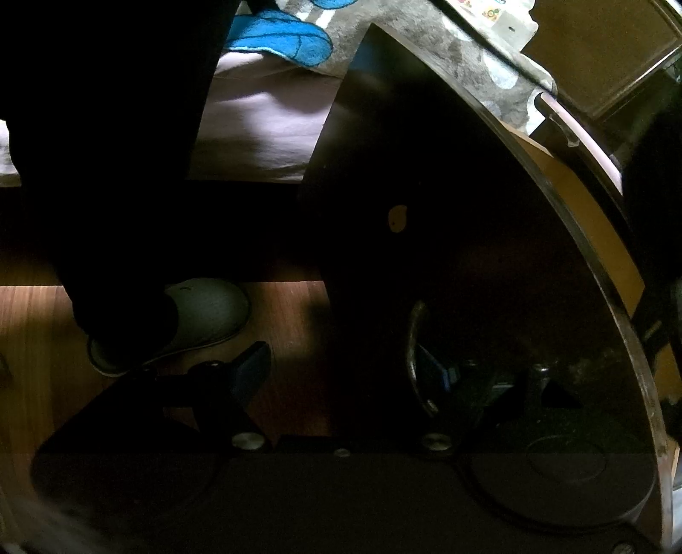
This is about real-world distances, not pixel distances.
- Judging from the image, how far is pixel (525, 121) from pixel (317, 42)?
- around 0.36 m
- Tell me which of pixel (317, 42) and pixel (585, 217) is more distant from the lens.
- pixel (585, 217)
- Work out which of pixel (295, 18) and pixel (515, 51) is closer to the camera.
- pixel (295, 18)
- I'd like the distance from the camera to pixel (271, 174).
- around 0.31 m
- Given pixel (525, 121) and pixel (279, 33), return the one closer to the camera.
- pixel (279, 33)
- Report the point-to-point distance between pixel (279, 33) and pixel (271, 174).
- around 0.15 m
